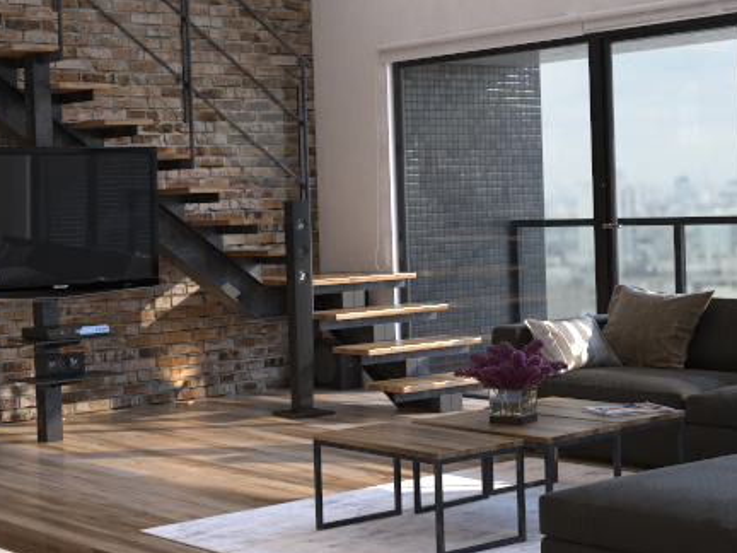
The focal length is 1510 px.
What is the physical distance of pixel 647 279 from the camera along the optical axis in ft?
26.7

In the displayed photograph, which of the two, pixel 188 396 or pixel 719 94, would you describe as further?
pixel 188 396

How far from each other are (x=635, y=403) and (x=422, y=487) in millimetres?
935

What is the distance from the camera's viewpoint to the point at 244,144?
8323mm

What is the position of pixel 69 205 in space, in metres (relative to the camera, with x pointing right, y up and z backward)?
(-1.52, 0.36, -7.59)

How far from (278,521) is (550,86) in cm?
373

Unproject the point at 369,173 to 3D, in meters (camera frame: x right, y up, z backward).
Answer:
(0.00, 0.65, -9.56)

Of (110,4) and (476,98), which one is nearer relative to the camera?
(110,4)

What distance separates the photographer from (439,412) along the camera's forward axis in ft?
27.8

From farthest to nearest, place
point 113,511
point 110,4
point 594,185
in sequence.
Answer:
point 594,185 > point 110,4 > point 113,511

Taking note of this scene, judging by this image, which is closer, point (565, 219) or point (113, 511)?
point (113, 511)

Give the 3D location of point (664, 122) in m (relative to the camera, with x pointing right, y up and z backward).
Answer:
(1.53, 0.80, -8.00)

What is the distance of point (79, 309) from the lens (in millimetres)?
8734

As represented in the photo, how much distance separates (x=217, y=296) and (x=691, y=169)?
2801 mm

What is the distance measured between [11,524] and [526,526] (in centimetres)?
194

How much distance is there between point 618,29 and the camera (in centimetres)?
813

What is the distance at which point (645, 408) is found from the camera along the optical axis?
5.86 meters

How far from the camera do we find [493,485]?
6.29m

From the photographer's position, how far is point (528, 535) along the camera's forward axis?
537 cm

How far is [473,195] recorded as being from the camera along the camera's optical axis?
9.01 metres

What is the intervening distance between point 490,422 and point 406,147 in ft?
13.1

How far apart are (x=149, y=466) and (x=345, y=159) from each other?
3343mm

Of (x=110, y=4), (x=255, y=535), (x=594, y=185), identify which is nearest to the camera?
(x=255, y=535)
